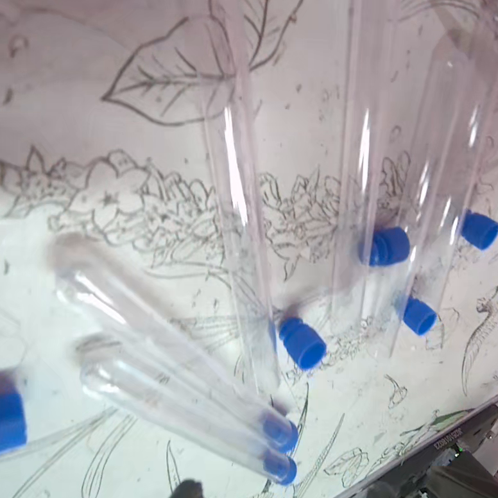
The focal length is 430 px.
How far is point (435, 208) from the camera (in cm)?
21.7
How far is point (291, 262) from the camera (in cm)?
17.9
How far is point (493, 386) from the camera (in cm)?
46.7
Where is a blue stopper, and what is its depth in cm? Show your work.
Pixel: (301, 341)
Endpoints: (286, 318), (317, 364)
Span in pixels = sqrt((317 - 286)**2 + (364 - 318)**2) = 55 px
Physical span ~ 2.3 cm
Depth = focal length * physical span / span in pixels = 430 * 2.3 / 55 = 18.0 cm
